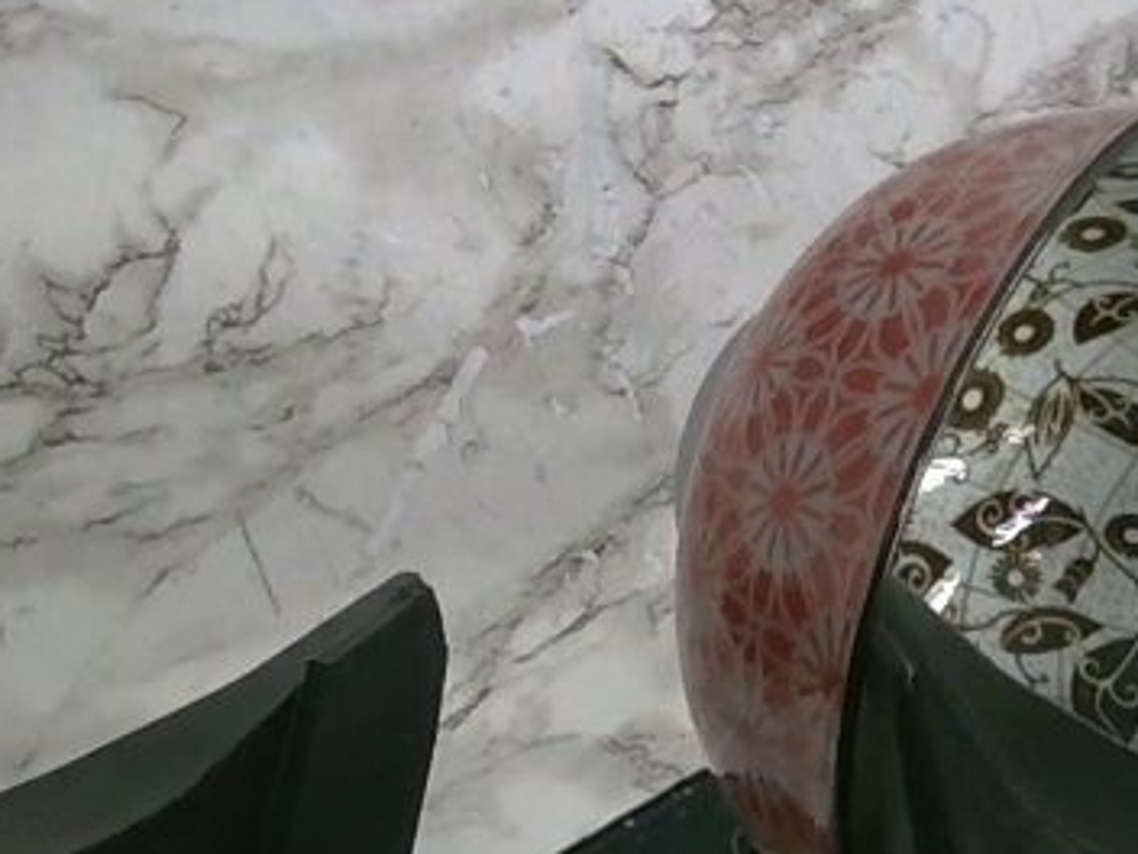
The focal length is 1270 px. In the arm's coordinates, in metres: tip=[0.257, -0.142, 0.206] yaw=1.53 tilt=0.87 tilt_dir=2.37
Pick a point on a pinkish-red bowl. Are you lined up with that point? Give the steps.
Pinkish-red bowl: pixel (832, 428)
Spot straight below the gripper: (636, 598)
Offset right in the image ~ 0.005 m
Offset up in the image ~ 0.025 m
Image right, in the arm's axes = (cos(yaw), sin(yaw)) = (cos(1.53), sin(1.53)) = (0.041, 0.999)
Image up, in the arm's axes = (-sin(yaw), cos(yaw)) = (-0.999, 0.041)
Move = offset right * image right + offset up * image up = 0.005 * (0.041, 0.999) + 0.025 * (-0.999, 0.041) = (-0.025, 0.006) m
Target = tip + move = (0.257, -0.142) + (-0.025, 0.006) = (0.232, -0.136) m
Length of the move = sqrt((-0.025)**2 + 0.006**2) = 0.026 m
Lined up (within 0.02 m)? 0.026 >= 0.02, so no
